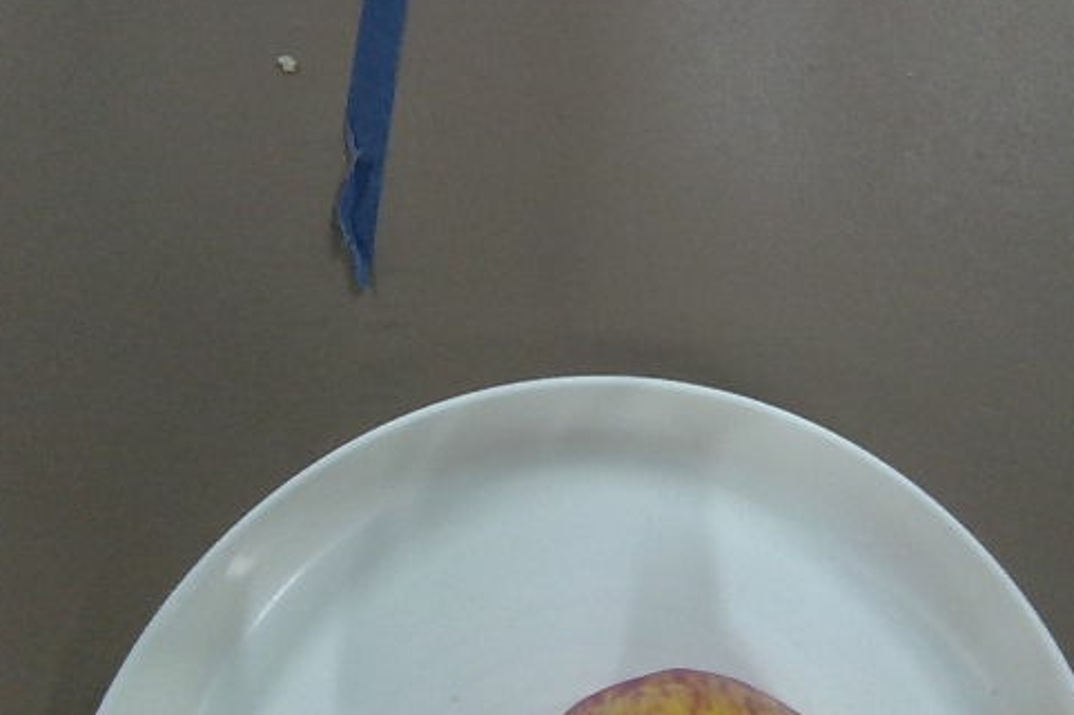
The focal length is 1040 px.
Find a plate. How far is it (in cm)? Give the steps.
Position in the image: (435, 553)
Endpoints: (159, 609), (1032, 609)
Apparent span = 1032 - 159 = 873 px
True span ~ 15.1 cm
Depth = focal length * true span / apparent span = 1040 * 15.1 / 873 = 18.0 cm
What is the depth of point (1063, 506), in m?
0.211
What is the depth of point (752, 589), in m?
0.197
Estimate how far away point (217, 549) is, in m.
0.178
